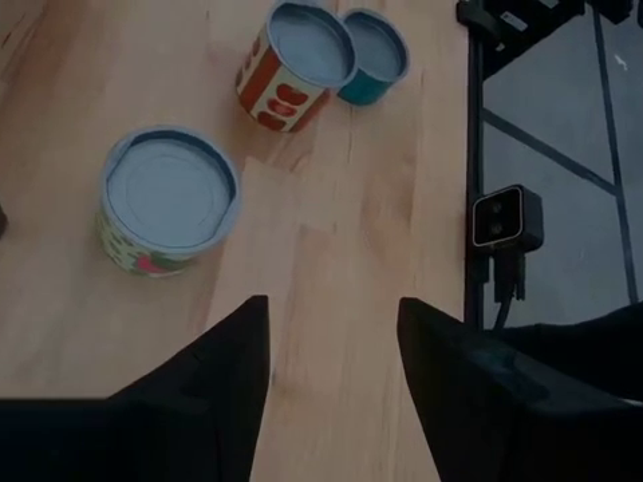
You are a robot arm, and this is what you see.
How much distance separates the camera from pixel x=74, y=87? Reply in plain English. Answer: Pixel x=74, y=87 sits about 9.7 inches away.
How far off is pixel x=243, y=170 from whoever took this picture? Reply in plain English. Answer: Around 11.2 inches.
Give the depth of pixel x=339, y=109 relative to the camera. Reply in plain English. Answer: I'd estimate 13.4 inches.
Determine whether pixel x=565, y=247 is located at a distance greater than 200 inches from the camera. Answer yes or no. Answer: no
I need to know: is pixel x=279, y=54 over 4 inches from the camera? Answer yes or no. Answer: yes
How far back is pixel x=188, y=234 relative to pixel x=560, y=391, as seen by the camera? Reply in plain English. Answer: Close to 5.5 inches.
